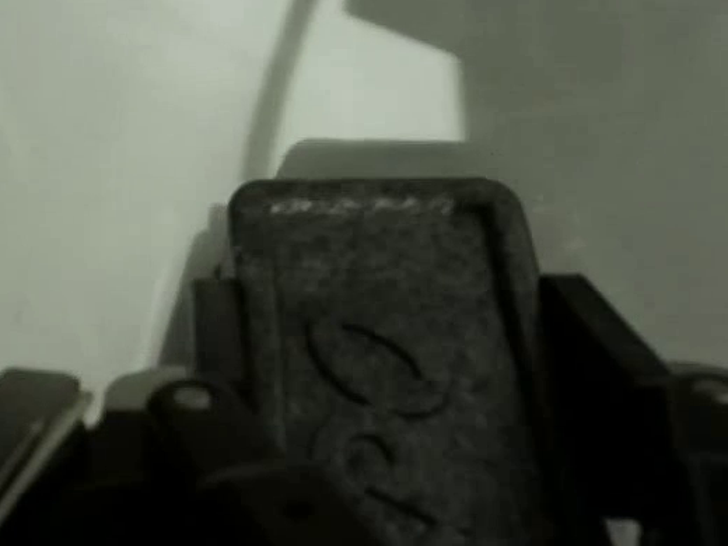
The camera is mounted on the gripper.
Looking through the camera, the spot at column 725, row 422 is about 12.6 cm away.
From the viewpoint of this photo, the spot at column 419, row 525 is 14.2 cm away.
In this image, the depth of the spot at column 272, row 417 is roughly 14.3 cm.
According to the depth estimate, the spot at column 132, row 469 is 11.5 cm from the camera.
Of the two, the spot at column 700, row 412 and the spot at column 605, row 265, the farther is the spot at column 605, row 265.
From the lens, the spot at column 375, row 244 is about 16.4 cm away.
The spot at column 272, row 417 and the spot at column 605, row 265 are 11.8 cm apart.
